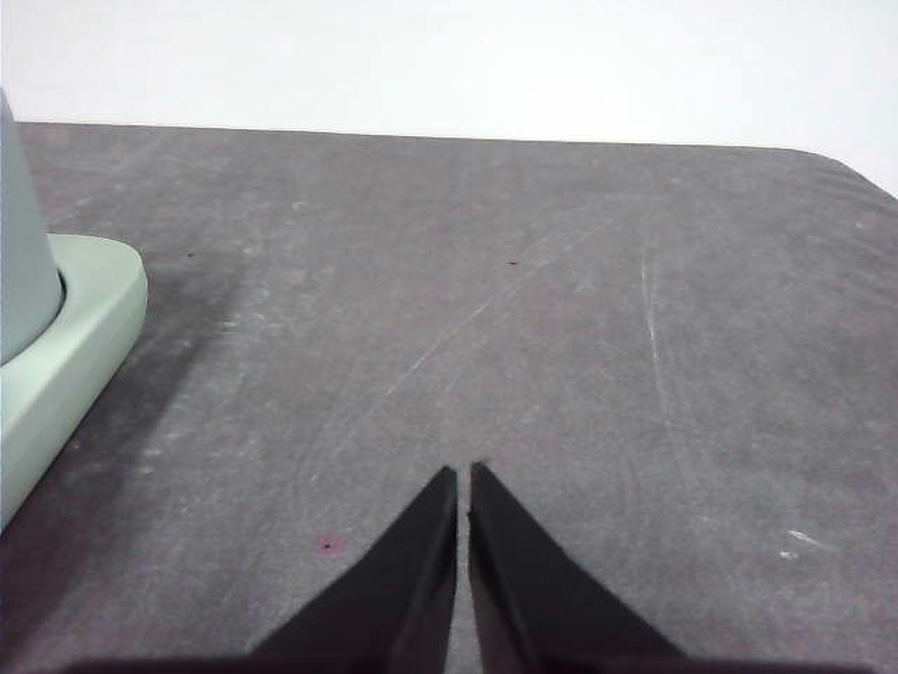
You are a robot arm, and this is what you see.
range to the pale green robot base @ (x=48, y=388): 24 cm
